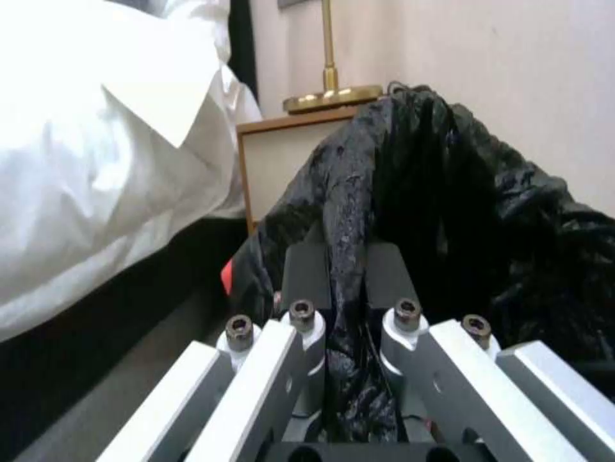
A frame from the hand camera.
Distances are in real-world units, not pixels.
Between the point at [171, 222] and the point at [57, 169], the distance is 180 mm.
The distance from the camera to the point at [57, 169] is 347 mm.
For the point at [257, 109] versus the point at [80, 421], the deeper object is the point at [257, 109].
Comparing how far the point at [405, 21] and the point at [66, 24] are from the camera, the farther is the point at [405, 21].
